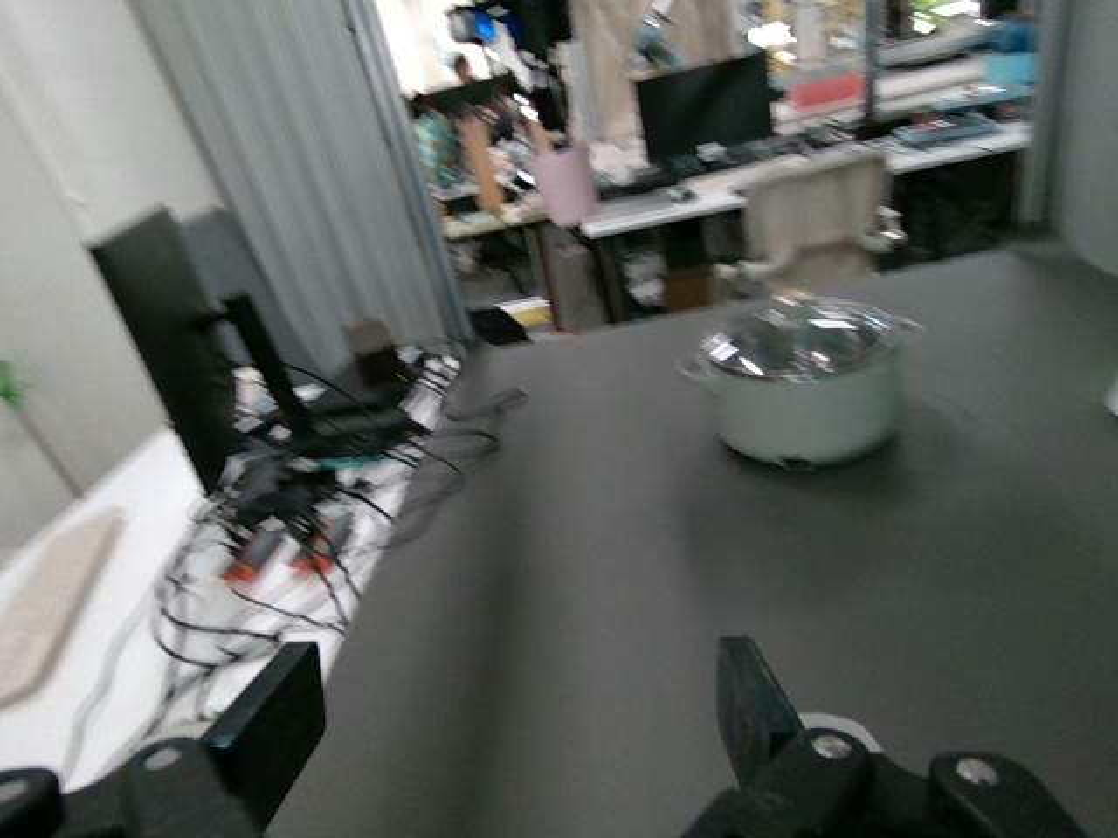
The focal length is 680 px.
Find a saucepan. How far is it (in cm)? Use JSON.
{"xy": [800, 367], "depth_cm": 79.9}
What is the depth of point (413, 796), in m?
0.572
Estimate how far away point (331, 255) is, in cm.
256.3
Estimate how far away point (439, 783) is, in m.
0.580
